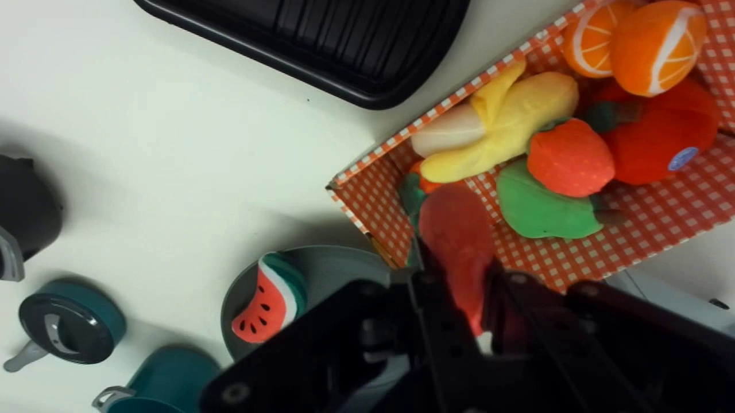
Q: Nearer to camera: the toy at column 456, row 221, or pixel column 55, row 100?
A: toy at column 456, row 221
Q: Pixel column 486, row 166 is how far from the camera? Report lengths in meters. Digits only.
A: 0.318
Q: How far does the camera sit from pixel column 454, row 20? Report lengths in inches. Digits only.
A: 12.0
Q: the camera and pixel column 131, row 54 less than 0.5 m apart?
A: yep
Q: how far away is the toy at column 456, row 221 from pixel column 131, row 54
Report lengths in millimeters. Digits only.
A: 350
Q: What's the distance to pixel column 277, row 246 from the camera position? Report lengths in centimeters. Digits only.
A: 45.4
